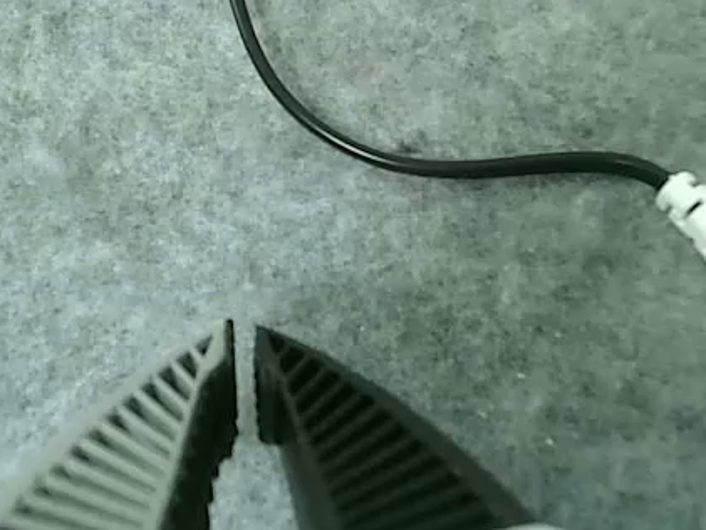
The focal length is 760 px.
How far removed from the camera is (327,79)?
0.504ft

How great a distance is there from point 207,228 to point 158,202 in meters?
0.012

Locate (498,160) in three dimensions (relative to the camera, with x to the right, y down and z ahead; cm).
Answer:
(2.8, -2.0, 14.7)

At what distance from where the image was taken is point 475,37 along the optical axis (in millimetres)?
154

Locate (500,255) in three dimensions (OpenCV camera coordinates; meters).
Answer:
(0.028, -0.002, 0.146)

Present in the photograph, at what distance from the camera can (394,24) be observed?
0.155m

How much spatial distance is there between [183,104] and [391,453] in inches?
3.53

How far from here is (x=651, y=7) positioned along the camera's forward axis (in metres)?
0.153

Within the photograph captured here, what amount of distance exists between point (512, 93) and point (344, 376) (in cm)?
7.2

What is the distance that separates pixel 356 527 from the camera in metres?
0.085

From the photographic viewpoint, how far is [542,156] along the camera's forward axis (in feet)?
0.481

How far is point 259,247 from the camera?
0.486 ft

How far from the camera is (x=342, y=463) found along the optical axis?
0.095 meters

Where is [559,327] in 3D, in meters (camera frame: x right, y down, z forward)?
(0.037, 0.011, 0.143)

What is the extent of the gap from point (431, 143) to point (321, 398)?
2.49 inches

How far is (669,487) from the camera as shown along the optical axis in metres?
0.139

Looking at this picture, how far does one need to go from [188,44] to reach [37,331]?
6.6cm

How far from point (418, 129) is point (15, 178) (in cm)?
8.3
